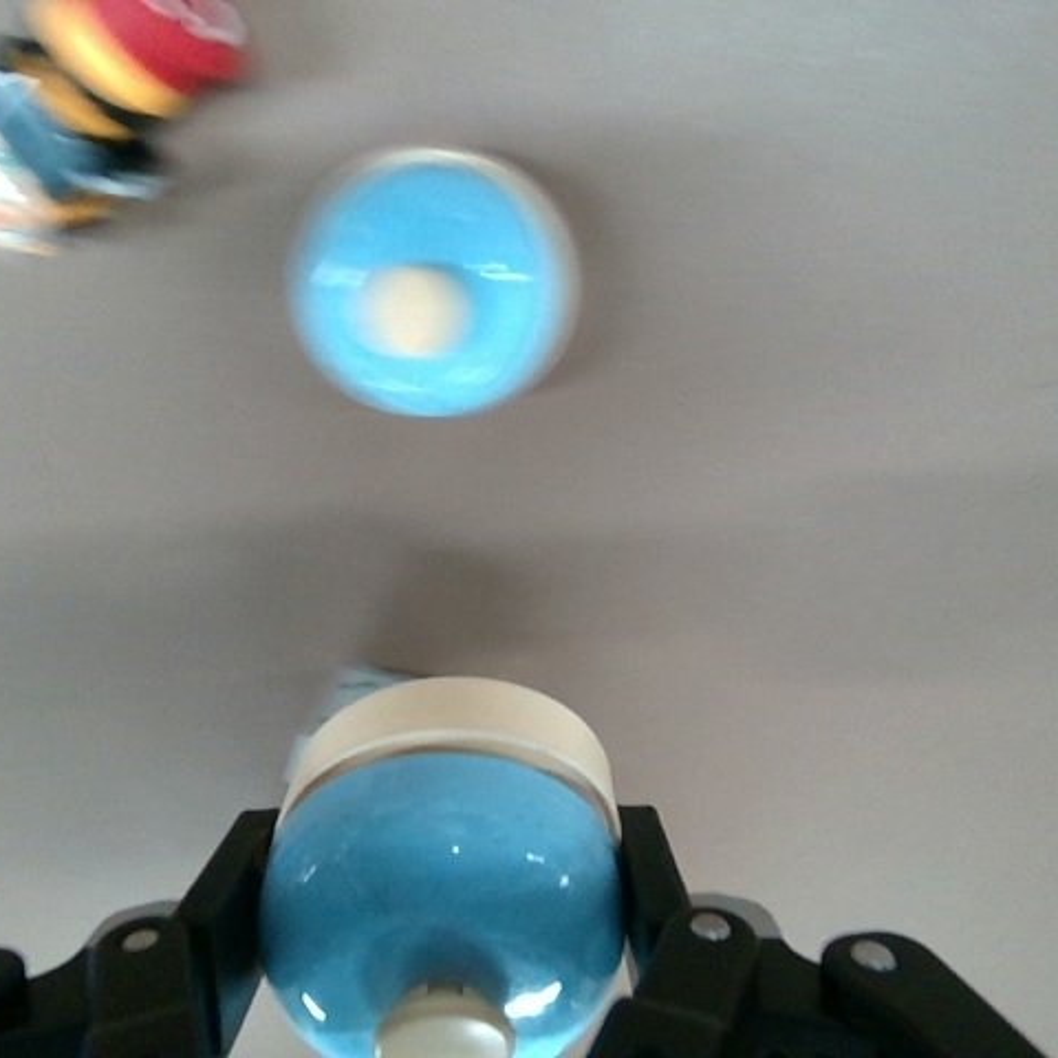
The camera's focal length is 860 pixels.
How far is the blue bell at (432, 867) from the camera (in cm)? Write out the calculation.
Real size ≈ 5.0 cm
Edges: (267, 867), (618, 867)
Apparent size = 618 − 267 = 351 px
Depth = focal length × real size ÷ apparent size = 860 × 5.0 ÷ 351 = 12.3 cm
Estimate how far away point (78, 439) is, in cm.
25.5
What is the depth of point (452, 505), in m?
0.250
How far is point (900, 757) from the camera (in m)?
0.270
